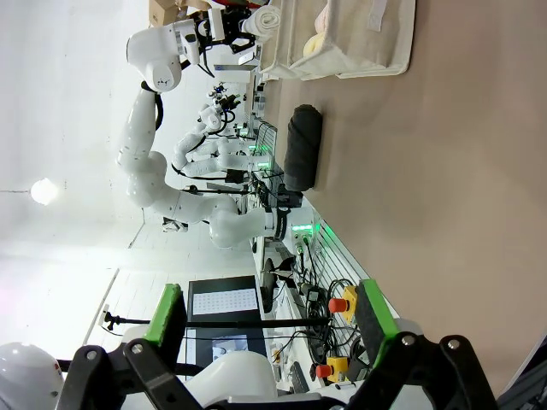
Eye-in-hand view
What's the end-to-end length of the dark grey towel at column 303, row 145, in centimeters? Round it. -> 21 centimeters
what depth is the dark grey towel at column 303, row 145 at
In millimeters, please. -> 721 millimeters
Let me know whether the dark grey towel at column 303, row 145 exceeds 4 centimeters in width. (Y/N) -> Y
